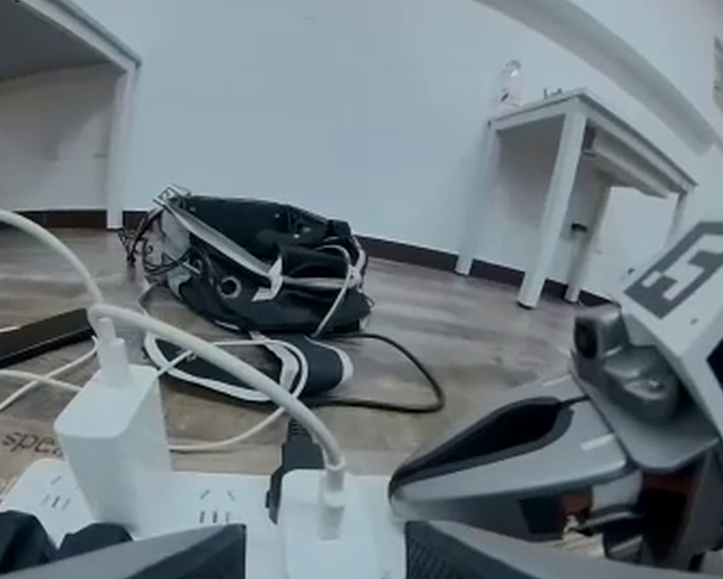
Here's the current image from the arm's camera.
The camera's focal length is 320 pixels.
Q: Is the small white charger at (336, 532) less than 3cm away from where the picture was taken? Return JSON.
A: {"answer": false}
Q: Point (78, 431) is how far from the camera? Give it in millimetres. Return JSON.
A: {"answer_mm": 80}
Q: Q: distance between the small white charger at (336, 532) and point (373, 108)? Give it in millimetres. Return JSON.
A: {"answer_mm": 1563}
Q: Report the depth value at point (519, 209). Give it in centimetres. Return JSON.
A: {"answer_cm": 161.3}
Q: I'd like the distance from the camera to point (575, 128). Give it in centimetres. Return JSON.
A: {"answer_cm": 98.7}
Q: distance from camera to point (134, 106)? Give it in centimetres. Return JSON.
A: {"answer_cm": 118.3}
